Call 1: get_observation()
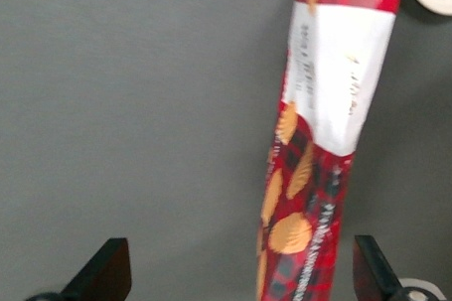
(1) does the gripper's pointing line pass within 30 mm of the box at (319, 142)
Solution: no
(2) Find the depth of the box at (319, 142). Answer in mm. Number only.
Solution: 202
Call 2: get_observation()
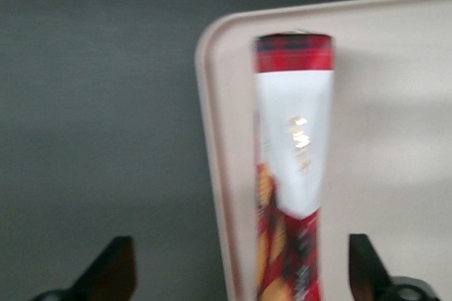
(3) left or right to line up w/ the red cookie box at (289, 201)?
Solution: right
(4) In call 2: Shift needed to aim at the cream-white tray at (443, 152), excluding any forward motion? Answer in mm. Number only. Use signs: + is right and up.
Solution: (155, 0)
